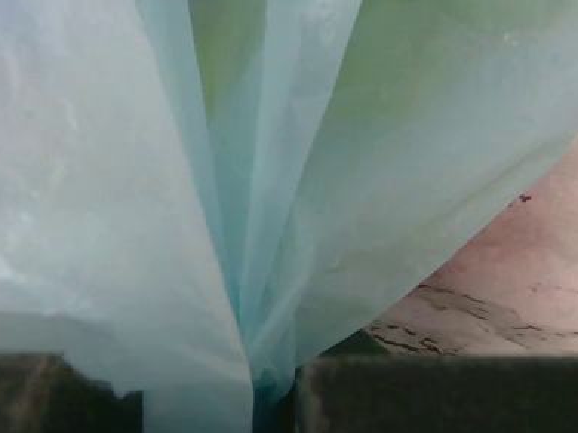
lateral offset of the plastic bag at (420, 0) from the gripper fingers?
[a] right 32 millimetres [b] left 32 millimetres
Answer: [a] right 32 millimetres
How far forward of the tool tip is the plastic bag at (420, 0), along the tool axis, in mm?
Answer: 15 millimetres.
